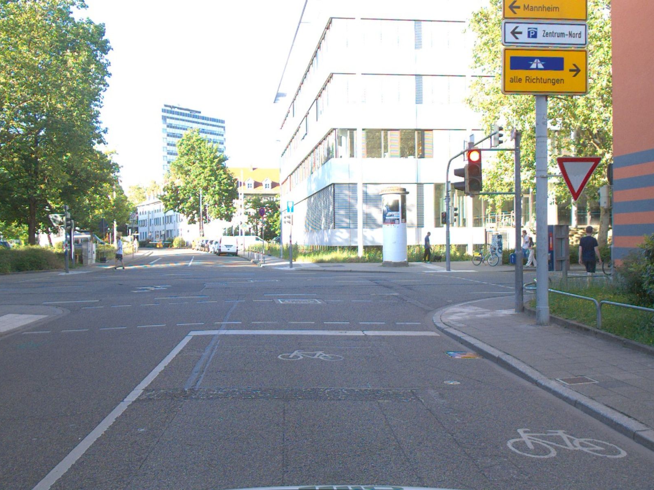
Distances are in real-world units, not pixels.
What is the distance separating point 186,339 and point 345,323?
3.46 m

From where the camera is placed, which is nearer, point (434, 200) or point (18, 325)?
point (18, 325)

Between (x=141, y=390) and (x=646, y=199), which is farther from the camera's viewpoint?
(x=646, y=199)

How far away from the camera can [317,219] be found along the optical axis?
183 feet

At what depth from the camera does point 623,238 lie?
1714 cm

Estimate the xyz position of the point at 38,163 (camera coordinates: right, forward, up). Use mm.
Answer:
(-19081, 43336, 5135)

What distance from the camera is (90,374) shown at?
7.89 metres

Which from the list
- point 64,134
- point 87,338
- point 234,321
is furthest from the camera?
point 64,134

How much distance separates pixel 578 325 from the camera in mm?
10601

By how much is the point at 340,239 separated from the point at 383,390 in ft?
131

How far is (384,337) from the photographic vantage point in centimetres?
1096

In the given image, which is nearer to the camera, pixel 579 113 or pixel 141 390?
pixel 141 390

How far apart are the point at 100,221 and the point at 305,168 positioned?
20.0 m

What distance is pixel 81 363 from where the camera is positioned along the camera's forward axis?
28.6 ft

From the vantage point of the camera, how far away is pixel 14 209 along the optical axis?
4672 centimetres

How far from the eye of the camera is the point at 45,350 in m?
10.2

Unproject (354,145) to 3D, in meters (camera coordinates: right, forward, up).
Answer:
(2.01, 47.44, 6.79)

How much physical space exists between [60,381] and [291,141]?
72.7 m

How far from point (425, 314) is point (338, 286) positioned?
24.8 feet

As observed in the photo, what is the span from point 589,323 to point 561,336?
0.71 meters

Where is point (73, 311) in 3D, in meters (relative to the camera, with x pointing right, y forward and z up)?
(-6.13, 15.86, -1.53)

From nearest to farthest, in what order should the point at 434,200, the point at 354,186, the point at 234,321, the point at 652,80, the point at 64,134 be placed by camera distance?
the point at 234,321 < the point at 652,80 < the point at 64,134 < the point at 354,186 < the point at 434,200

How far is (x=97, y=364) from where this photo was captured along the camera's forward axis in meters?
8.64
